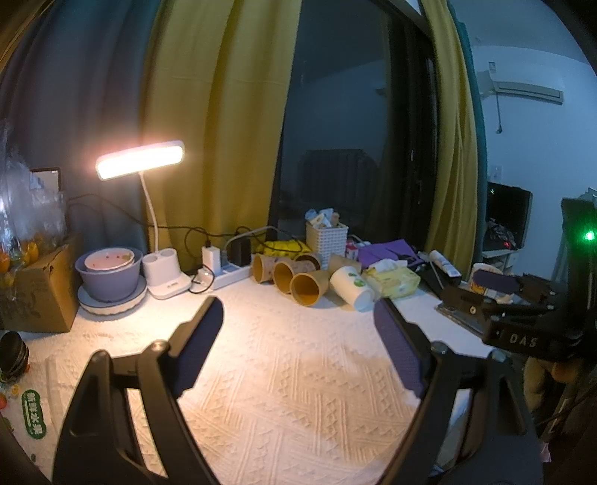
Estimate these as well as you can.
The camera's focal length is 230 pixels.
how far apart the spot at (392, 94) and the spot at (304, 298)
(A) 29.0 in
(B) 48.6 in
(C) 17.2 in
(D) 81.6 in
(B) 48.6 in
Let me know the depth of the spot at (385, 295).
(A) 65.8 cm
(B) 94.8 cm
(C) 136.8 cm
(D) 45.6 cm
(D) 45.6 cm
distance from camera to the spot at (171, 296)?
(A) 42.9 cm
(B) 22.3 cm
(A) 42.9 cm
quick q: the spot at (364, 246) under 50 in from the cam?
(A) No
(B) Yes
(B) Yes
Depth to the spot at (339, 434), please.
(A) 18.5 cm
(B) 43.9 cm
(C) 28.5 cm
(A) 18.5 cm
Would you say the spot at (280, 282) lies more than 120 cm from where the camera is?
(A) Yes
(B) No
(B) No
